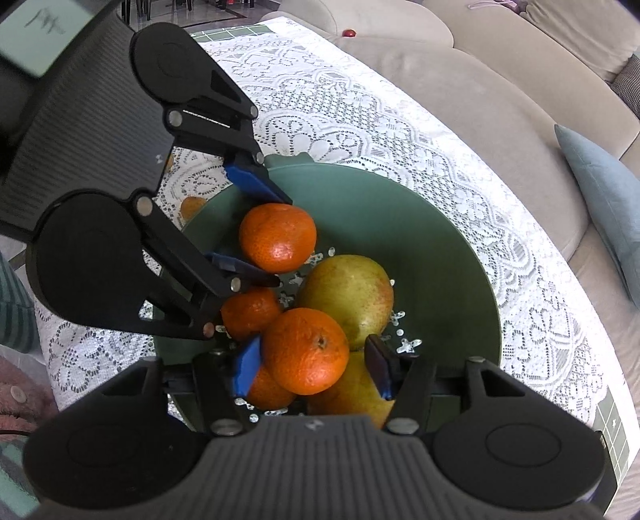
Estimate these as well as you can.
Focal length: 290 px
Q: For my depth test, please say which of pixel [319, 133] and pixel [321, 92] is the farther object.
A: pixel [321, 92]
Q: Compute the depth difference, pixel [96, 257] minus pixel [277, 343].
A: -5.9 centimeters
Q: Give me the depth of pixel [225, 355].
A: 10.7 centimeters
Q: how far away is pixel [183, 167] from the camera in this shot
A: 27.4 centimeters
